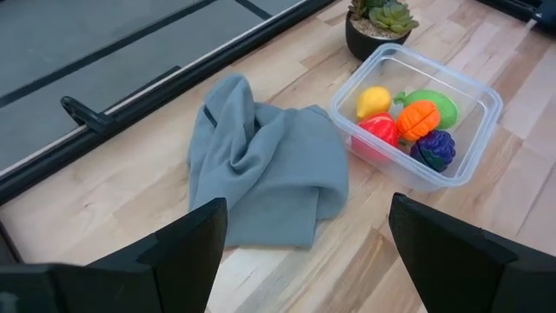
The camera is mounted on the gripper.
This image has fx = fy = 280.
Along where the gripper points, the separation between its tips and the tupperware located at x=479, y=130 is 23 centimetres.
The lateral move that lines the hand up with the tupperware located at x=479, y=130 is 23 centimetres right.
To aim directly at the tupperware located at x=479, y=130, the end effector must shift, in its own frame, down.
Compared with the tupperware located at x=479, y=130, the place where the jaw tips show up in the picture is lower.
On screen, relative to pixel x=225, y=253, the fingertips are higher.
